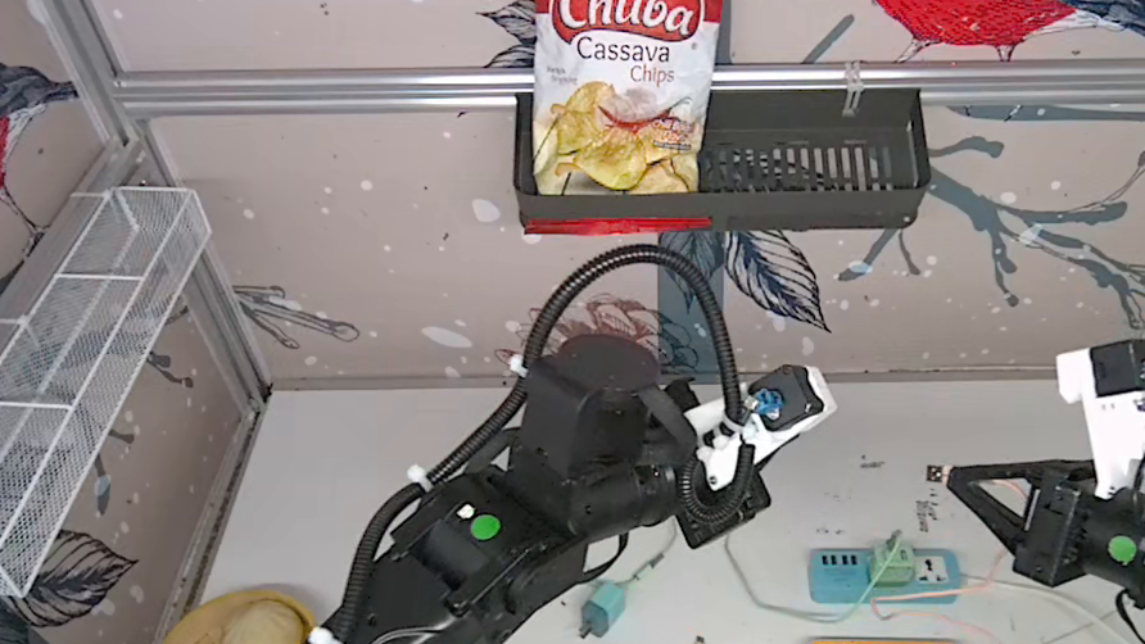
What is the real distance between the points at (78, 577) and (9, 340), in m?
0.265
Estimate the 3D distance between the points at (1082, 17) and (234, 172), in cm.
91.4
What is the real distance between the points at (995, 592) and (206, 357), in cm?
99.5
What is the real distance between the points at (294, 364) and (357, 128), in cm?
37.5
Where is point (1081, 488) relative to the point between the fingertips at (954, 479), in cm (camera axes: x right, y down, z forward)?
3.8, 0.3, -10.7
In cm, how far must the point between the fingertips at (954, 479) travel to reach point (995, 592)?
43.9
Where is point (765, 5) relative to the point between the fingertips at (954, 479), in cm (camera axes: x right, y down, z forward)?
-9.5, -46.2, 28.2
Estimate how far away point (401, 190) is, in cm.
106.7
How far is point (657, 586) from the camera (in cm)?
102.1
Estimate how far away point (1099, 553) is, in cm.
54.8
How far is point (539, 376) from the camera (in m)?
0.488
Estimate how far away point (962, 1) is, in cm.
91.8
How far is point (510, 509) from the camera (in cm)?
50.0
